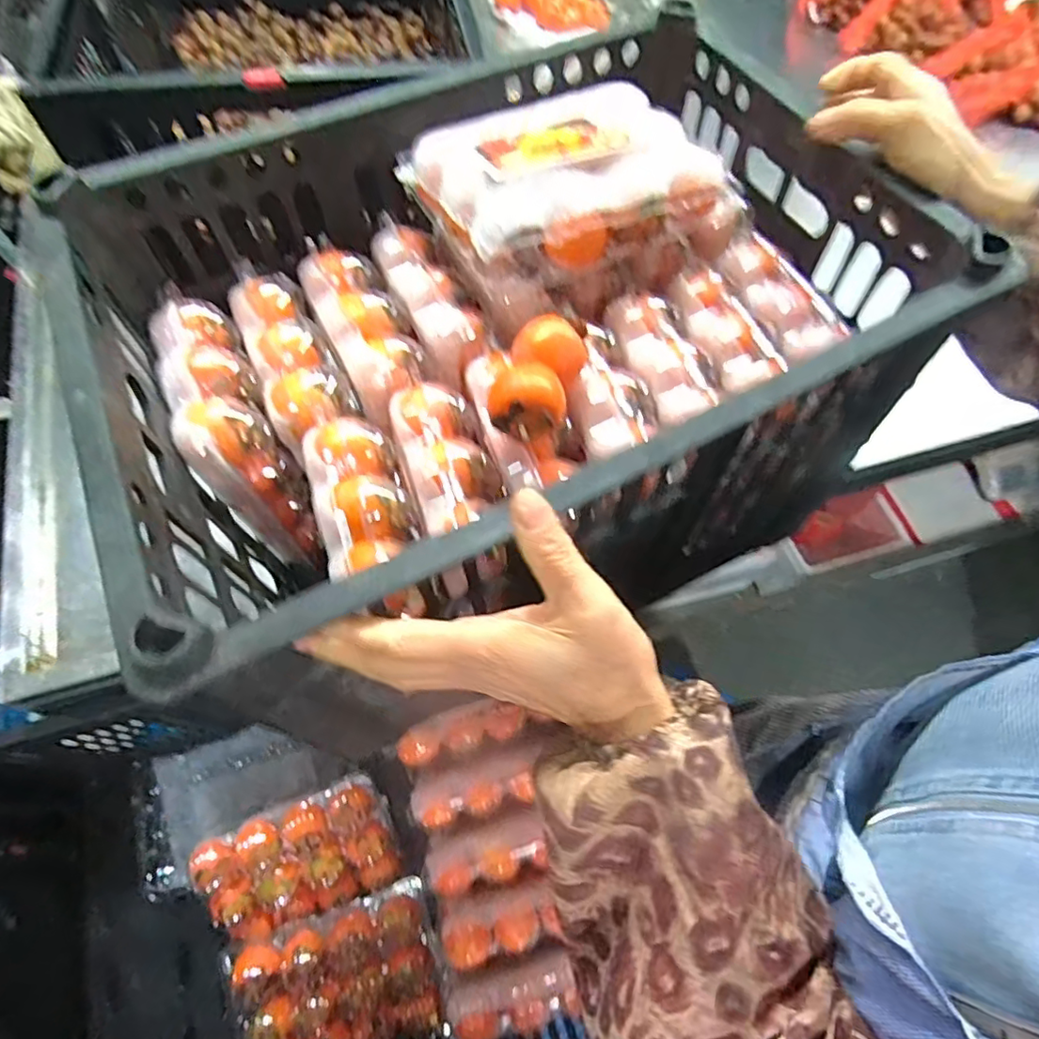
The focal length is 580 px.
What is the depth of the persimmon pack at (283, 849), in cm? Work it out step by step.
Edges: (199, 895), (390, 814)
Physical size: about 21.7 cm
Size in pixels = sqrt((390 - 199)^2 + (895 - 814)^2) = 207 px
Distance from the camera = focal length * physical size / size in pixels = 580 * 21.7 / 207 = 60.8 cm
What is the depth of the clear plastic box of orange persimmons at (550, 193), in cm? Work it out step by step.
Edges: (461, 275), (721, 162)
Physical size: about 19.5 cm
Size in pixels = sqrt((721 - 461)^2 + (275 - 162)^2) = 283 px
Distance from the camera = focal length * physical size / size in pixels = 580 * 19.5 / 283 = 40.0 cm
